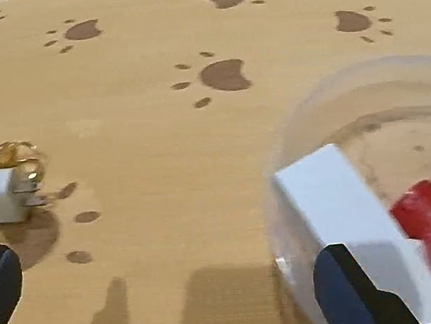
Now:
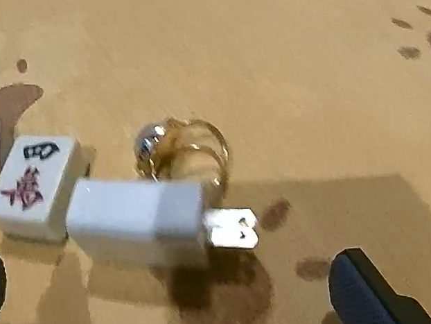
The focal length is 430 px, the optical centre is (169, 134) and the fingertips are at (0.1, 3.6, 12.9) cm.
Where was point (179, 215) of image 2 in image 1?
[1, 184]
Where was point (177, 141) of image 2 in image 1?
[14, 156]
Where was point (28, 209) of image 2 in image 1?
out of view
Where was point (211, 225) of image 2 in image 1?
[23, 192]
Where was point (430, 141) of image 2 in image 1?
[178, 139]
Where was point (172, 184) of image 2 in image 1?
[0, 170]
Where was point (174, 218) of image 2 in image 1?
out of view
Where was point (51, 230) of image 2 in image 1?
out of view
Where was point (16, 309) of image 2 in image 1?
out of view
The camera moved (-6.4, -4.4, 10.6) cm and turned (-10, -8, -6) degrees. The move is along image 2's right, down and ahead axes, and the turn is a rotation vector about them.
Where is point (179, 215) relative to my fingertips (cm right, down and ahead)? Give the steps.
Same point in image 1: (1, 184)
Lens distortion: large, but it has little effect on this depth
Without the rotation = (1, 184) rotated by (10, 8, 6) degrees = (67, 94)
Shift in y = 94 - 215 = -121 px
Pixels from centre = 94 - 134 = -40 px
Depth = (focal length × move down - pixels from centre × move ahead) / shift = (430 × (-4.4) - (-40) × 10.6) / (-121) = (-1892 - (-424)) / (-121) = -1468 / (-121) = 12.1 cm
Right of the camera = (x - centre x) × depth / focal length = (179 - 169) × 12.1 / 430 = 0.3 cm
Down from the camera = (y - centre y) × depth / focal length = (215 - 134) × 12.1 / 430 = 2.3 cm
From the fingertips = (right, down, depth) - fingertips = (0.3, 2.3, 12.1) - (0.1, 3.6, 12.9) = (0.2, -1.3, -0.8) cm
Between the fingers? maybe
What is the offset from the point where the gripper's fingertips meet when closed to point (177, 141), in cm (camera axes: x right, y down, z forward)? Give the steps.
Same point in image 1: (14, 156)
Lens distortion: too large to triangulate
Estimated depth ≈ 16.3 cm
Right of the camera = (x - centre x) × depth / focal length = (177 - 169) × 16.3 / 430 = 0.3 cm
Down from the camera = (y - centre y) × depth / focal length = (141 - 134) × 16.3 / 430 = 0.3 cm
From the fingertips = (right, down, depth) - fingertips = (0.3, 0.3, 16.3) - (0.1, 3.6, 12.9) = (0.2, -3.3, 3.4) cm
Between the fingers? no
